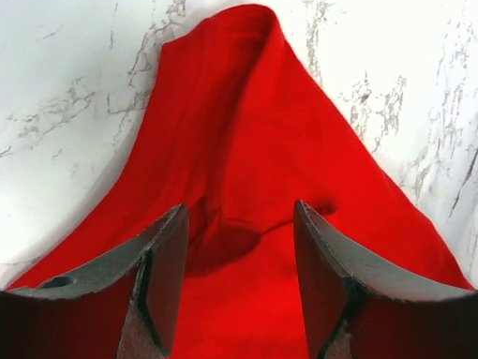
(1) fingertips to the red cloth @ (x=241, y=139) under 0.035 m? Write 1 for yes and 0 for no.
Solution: 0
